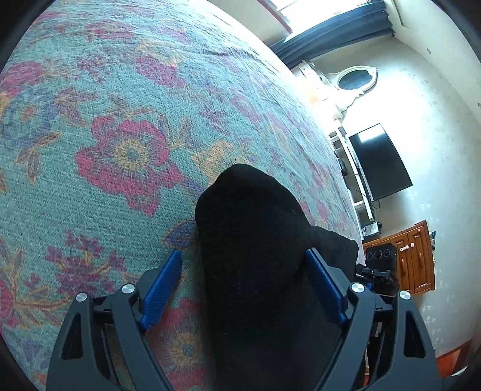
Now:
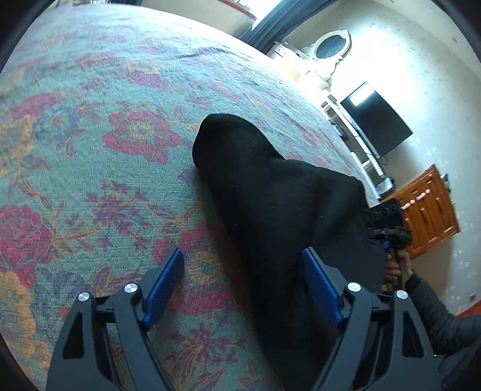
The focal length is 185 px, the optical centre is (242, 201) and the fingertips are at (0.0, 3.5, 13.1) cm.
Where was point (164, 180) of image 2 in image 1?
[148, 242]
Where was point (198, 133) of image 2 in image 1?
[213, 186]
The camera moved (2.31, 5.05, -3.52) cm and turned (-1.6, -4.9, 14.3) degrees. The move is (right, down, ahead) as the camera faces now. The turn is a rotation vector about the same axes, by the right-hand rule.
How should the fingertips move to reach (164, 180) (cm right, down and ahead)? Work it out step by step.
In image 1: (148, 242)
Lens distortion: too large to triangulate
Depth ≈ 14.0 cm
Right of the camera ≈ -6.3 cm
Down from the camera ≈ -1.7 cm
From the fingertips = (right, down, depth) - fingertips = (-6.3, -1.7, 14.0) - (0.0, 3.5, 13.1) = (-6.3, -5.2, 0.9) cm
Between the fingers? no
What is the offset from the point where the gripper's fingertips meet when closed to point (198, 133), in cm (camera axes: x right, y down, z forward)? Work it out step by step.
In image 1: (213, 186)
Lens distortion: too large to triangulate
Depth ≈ 14.2 cm
Right of the camera ≈ -3.6 cm
Down from the camera ≈ -5.6 cm
From the fingertips = (right, down, depth) - fingertips = (-3.6, -5.6, 14.2) - (0.0, 3.5, 13.1) = (-3.6, -9.1, 1.1) cm
Between the fingers? no
